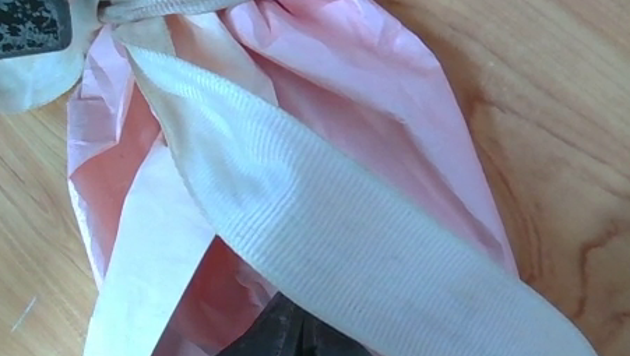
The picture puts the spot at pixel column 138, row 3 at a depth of 12.5 centimeters.
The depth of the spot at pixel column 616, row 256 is 12.4 centimeters.
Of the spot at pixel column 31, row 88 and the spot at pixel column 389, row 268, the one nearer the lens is the spot at pixel column 389, row 268.
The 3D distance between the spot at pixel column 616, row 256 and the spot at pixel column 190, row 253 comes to 8.8 centimeters.
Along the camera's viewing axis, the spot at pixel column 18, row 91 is 19.2 centimeters out.
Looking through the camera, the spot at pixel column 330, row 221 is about 10.1 centimeters away.
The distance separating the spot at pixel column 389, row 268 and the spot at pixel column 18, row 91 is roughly 14.5 centimeters.
